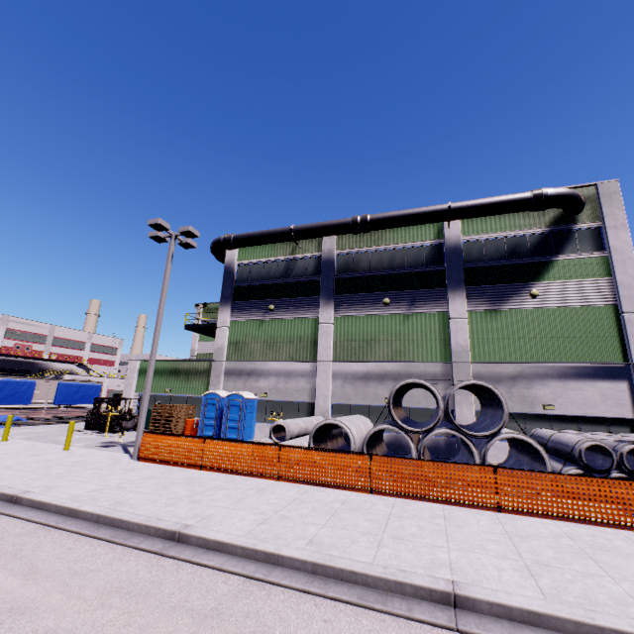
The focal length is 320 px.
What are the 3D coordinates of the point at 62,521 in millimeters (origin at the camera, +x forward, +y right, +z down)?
(6930, -5555, 4472)

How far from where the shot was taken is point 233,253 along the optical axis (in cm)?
2481

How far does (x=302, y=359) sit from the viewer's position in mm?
20953

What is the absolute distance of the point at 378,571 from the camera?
5.07 meters

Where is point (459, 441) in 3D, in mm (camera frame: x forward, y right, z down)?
(16719, 7497, 6557)

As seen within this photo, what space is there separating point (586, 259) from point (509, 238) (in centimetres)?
388

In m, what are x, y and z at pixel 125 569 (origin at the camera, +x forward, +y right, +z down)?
(5.34, -3.23, 4.24)

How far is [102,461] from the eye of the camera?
472 inches

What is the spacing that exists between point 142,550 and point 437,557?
5450mm

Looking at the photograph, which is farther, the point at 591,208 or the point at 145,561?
the point at 591,208

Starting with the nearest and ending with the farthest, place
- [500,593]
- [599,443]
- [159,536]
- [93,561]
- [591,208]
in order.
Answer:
[500,593] → [93,561] → [159,536] → [599,443] → [591,208]

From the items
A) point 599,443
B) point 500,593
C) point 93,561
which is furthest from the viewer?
point 599,443

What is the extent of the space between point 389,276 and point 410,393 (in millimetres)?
7366

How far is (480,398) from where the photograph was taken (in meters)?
15.2

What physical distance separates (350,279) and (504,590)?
17831mm

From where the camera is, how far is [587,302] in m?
16.6

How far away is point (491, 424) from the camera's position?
12.2 meters

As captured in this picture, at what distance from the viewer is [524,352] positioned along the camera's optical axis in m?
16.9

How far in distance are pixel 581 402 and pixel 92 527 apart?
783 inches

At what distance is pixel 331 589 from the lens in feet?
16.1

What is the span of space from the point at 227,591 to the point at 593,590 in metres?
5.59

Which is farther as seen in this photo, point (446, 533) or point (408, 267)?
point (408, 267)

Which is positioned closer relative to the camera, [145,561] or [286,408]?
[145,561]
